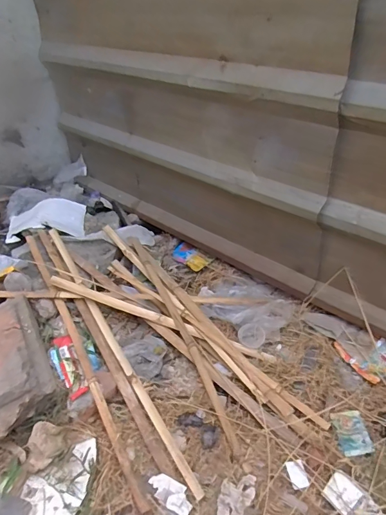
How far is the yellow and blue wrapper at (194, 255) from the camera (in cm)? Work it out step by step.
Opposite edges: (175, 247), (207, 266)
Real size ≈ 12.8 cm
Size in the image = sqrt((207 - 175)^2 + (266 - 247)^2) = 37 px
Focal length ≈ 400 px
Distance = focal length * real size / size in the image = 400 * 12.8 / 37 = 138.4 cm
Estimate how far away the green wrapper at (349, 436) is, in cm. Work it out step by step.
Opposite edges: (346, 410), (359, 456)
Real size ≈ 10.5 cm
Size in the image = sqrt((359 - 346)^2 + (456 - 410)^2) = 48 px
Distance = focal length * real size / size in the image = 400 * 10.5 / 48 = 87.5 cm
